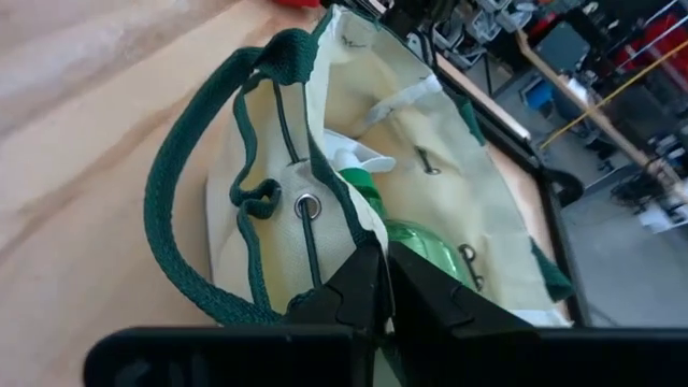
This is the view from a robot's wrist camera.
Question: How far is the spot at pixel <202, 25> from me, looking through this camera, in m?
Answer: 0.34 m

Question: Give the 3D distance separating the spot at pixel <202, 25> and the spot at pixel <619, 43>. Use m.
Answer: 4.98 m

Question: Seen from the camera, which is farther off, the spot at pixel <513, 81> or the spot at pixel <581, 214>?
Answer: the spot at pixel <581, 214>

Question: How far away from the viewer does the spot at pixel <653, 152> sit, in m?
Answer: 2.23 m

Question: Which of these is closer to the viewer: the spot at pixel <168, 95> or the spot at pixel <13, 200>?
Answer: the spot at pixel <13, 200>

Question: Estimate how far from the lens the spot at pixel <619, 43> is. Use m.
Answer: 3.83 m

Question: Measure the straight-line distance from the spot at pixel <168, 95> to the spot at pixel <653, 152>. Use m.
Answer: 2.90 m

